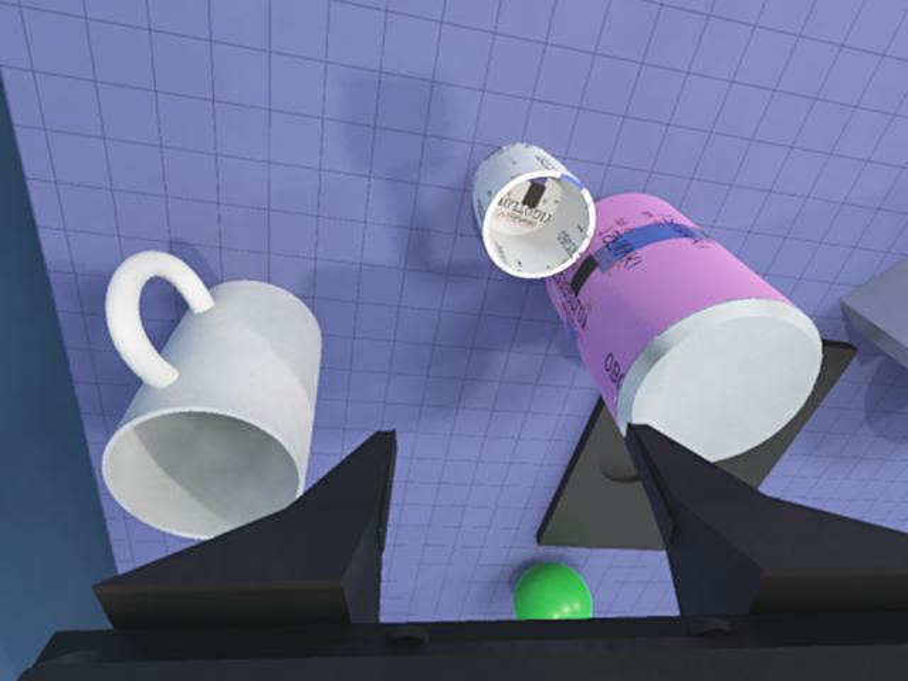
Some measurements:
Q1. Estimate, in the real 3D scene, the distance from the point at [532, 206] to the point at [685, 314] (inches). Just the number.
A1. 4.0

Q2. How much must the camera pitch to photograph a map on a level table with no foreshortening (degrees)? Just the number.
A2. 34

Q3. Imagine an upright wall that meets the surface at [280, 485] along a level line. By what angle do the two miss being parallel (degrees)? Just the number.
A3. 0

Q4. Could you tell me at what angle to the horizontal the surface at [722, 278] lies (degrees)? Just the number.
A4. 90

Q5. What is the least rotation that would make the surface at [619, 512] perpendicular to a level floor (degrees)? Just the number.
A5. 90

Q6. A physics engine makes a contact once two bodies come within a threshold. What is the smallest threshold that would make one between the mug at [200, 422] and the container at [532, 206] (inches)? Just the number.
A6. 3.7

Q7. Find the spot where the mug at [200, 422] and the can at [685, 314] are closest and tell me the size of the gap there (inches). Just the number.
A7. 4.6

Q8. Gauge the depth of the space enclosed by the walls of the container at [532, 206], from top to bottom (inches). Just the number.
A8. 1.5

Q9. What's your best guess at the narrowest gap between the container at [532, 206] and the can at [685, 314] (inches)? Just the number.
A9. 0.3

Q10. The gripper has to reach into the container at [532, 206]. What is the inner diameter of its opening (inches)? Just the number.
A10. 1.6

